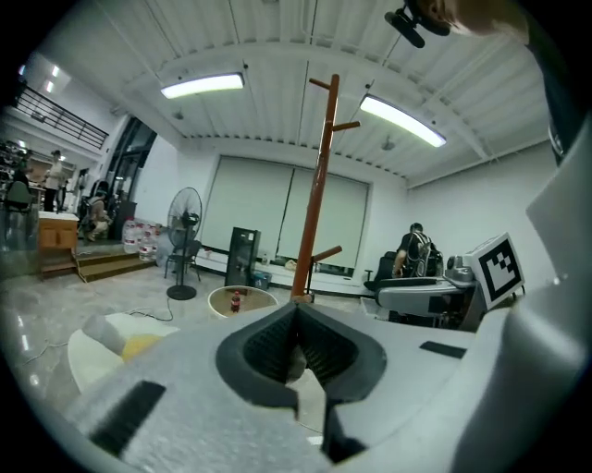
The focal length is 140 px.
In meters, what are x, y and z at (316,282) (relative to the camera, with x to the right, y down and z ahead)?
(0.422, 0.980, 2.752)

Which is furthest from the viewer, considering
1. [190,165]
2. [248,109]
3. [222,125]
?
[190,165]

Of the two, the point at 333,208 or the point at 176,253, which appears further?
the point at 333,208

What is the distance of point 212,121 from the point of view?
203.3cm

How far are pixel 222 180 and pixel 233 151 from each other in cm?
69.0

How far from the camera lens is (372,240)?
9.427 ft

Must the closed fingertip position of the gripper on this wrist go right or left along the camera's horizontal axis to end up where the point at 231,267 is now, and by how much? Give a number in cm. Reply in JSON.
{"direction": "left", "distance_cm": 102.6}

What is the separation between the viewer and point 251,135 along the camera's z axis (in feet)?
8.149

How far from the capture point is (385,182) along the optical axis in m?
2.862

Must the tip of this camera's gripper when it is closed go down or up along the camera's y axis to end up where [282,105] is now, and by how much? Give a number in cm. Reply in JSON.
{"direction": "up", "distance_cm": 196.6}

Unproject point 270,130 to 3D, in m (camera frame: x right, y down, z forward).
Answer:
(-0.484, -1.972, 2.282)

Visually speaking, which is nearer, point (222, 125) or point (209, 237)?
point (222, 125)

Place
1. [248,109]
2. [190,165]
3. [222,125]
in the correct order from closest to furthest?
[248,109], [222,125], [190,165]

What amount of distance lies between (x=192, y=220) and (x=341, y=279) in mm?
2950

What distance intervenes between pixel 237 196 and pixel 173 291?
2.190m

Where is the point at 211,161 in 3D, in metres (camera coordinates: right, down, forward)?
(-1.918, -1.661, 2.680)

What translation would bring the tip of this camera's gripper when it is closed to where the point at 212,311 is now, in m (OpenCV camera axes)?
(-0.633, 0.527, 0.766)

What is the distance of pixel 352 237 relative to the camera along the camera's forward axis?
305.2cm

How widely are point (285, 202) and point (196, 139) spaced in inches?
108.30

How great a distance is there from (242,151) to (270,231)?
6.058 ft

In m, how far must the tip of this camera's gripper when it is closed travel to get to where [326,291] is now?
2.954

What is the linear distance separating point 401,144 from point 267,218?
2926mm

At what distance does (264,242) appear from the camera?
9.621ft

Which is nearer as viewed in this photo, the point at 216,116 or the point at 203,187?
the point at 216,116

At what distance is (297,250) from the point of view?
298.1 centimetres

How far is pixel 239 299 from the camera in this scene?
91.7 cm

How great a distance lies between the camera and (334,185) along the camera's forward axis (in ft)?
9.907
